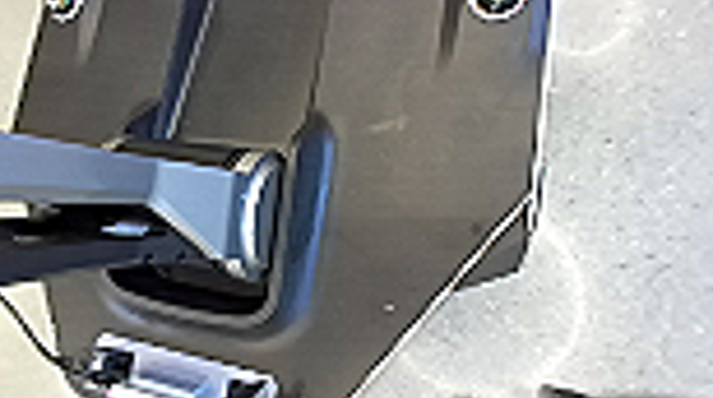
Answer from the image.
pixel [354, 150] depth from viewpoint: 41.7cm
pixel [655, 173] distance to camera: 62.1cm
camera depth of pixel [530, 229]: 38.7cm
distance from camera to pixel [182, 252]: 31.5cm
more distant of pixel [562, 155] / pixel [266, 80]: Pixel [562, 155]
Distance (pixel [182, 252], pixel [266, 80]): 25.1cm
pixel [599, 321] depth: 63.4cm
